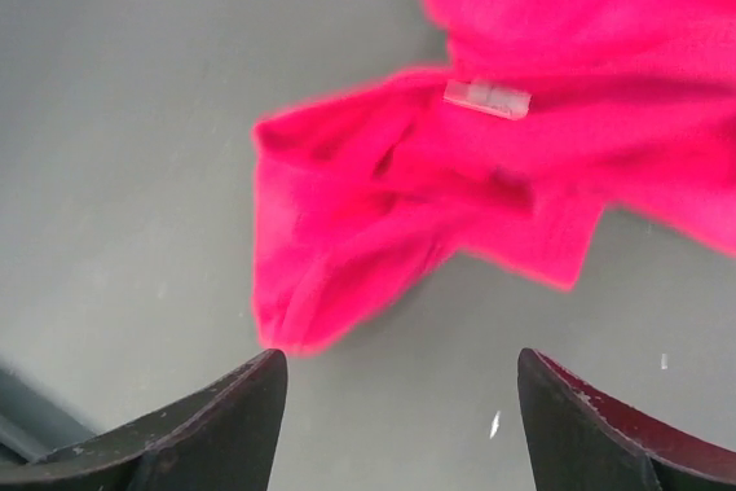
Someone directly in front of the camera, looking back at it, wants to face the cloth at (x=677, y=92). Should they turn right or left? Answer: left
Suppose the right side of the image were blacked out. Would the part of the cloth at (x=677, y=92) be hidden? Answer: yes
